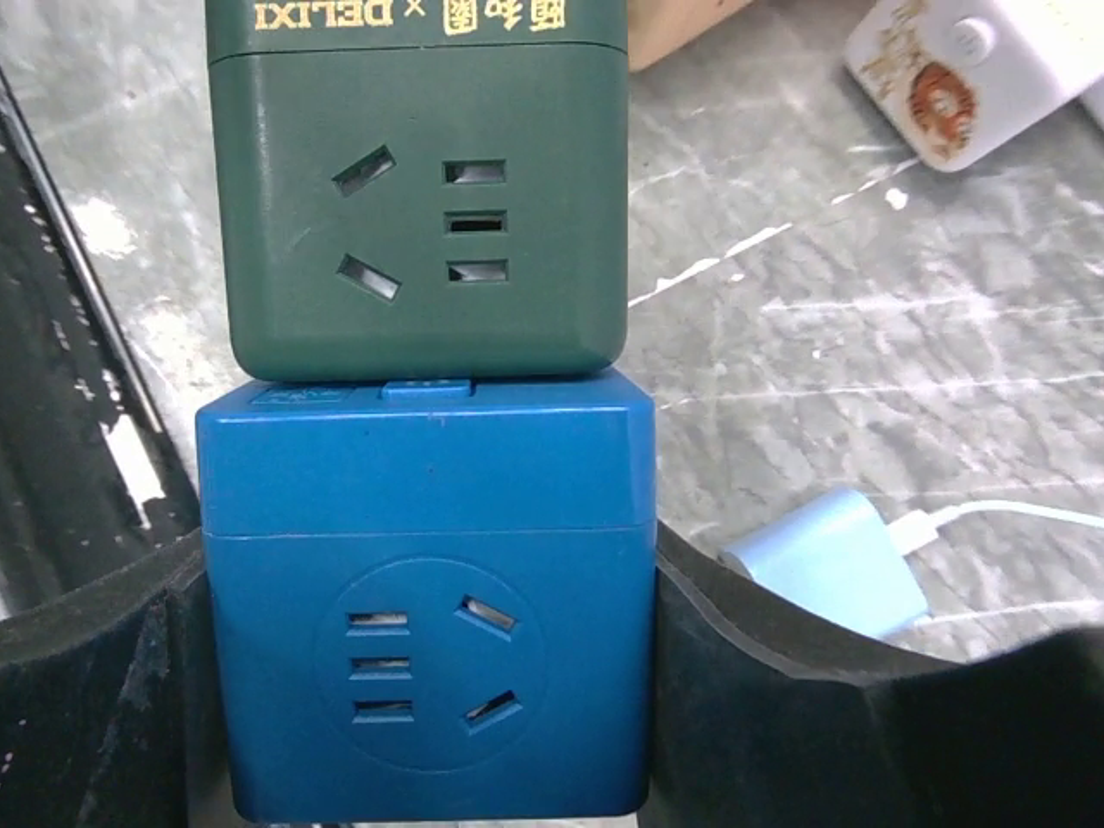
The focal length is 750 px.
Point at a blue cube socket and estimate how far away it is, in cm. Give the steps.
Location: (428, 509)
Edges: (215, 607), (653, 592)
Size in the image = √((653 - 215)² + (607 - 592)²) = 438 px
Physical size ≈ 5.6 cm
Distance = focal length × physical size / size in the image = 750 × 5.6 / 438 = 9.6 cm
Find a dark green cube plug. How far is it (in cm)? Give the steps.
Location: (418, 116)
Edges: (219, 190), (625, 190)
Size in the image = 625 - 219 = 406 px
Physical size ≈ 5.4 cm
Distance = focal length × physical size / size in the image = 750 × 5.4 / 406 = 10.0 cm
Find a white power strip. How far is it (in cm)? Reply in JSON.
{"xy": [966, 68], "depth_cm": 21.0}
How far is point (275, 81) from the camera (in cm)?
9.6
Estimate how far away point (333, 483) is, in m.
0.093
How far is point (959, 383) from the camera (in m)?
0.247
